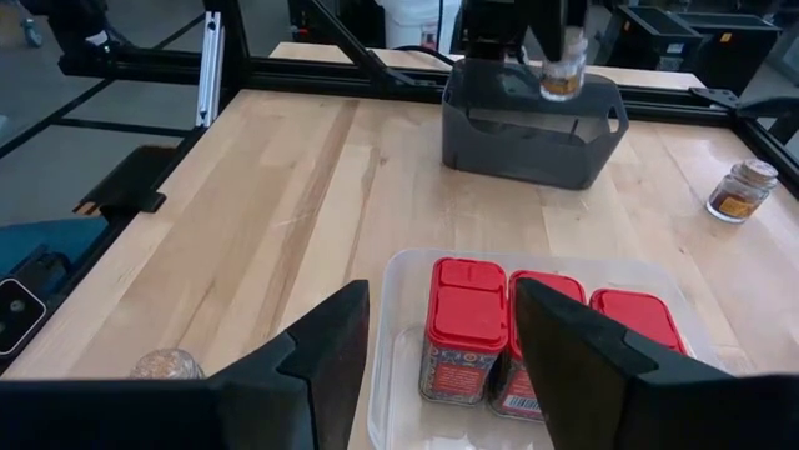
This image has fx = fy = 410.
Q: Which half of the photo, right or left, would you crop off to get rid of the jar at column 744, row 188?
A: right
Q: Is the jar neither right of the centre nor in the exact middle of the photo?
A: no
